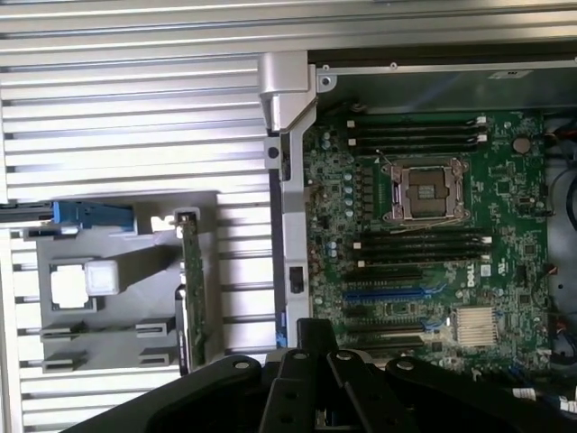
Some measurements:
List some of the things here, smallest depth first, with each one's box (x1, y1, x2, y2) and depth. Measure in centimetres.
1. silver metal computer case: [259, 43, 577, 346], 25.9 cm
2. green computer motherboard: [304, 112, 550, 371], 40.8 cm

